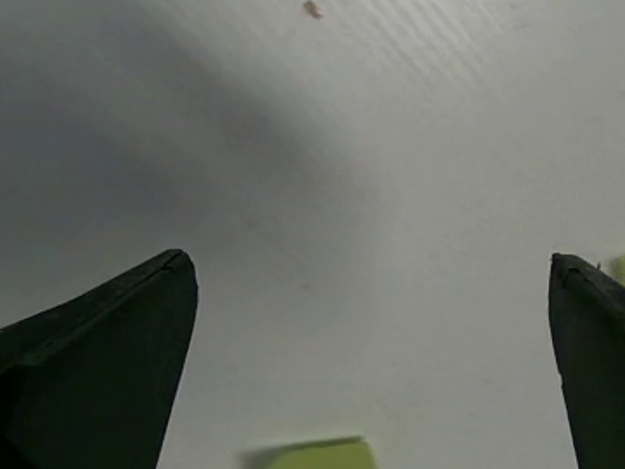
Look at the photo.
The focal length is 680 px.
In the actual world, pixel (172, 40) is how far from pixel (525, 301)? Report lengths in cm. I'd say 17.8 centimetres.
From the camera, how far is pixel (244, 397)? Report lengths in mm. It's roughly 284 millimetres from the lens.
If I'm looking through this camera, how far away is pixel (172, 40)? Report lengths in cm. 22.0 centimetres, roughly.
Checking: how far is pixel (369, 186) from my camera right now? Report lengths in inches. 9.9 inches or so.
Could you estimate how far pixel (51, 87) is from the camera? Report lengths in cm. 22.1 centimetres.
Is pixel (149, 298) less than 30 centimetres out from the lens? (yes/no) yes
